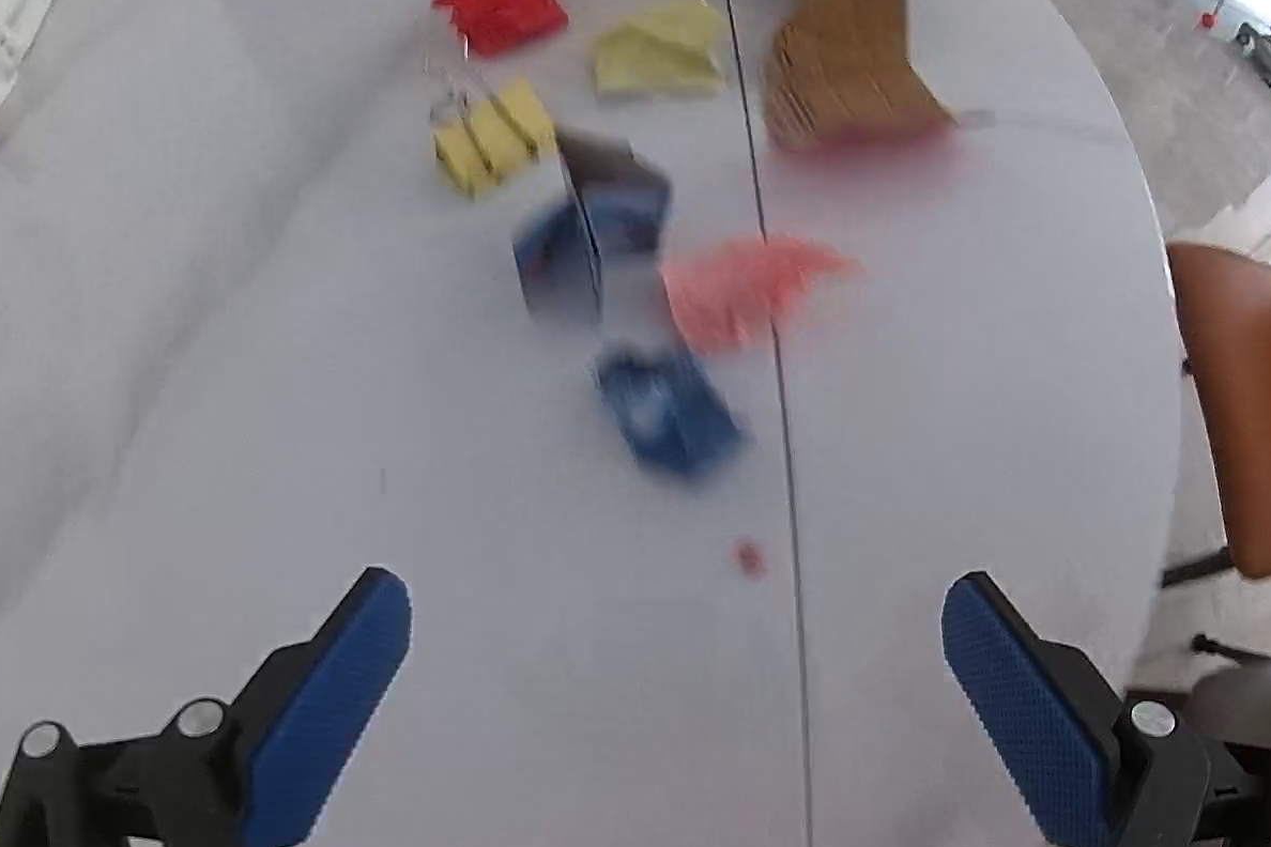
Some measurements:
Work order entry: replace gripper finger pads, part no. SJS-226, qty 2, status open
Tell me how wide the pink scrap seen at (739, 291) is. Round it.
=> Best guess: 4 centimetres.
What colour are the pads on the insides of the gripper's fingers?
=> The finger pads are blue.
Which one is more in the foreground, the pink scrap seen at (739, 291) or the yellow paper seen at (660, 49)?
=> Pretty sure it's the pink scrap.
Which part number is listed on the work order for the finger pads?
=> SJS-226
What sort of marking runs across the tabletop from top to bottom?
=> A thin dark line
Tell me the distance from the camera to the white round table seen at (259, 370). Round it.
=> It's about 25 centimetres away.
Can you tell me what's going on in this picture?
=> A gripper with two open fingers hovers over a pale table scattered with blurry red, yellow, blue, pink and brown items.
